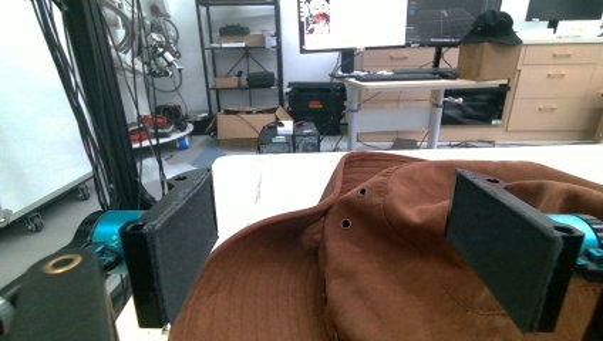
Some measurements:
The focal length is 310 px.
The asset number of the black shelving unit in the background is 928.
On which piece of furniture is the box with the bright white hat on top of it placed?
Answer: The hat on top of the box is black rather than white, and the box is on the desk in the background.
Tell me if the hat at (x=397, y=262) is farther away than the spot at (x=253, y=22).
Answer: Nope.
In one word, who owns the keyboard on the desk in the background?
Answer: Unknown
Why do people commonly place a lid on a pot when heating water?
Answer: A lid retains heat and steam, so the water boils sooner.
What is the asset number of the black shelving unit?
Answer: The asset number of the black shelving unit is 928.
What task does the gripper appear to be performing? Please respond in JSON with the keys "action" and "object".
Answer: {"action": "grasping or handling", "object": "brown fabric item resembling a hat"}
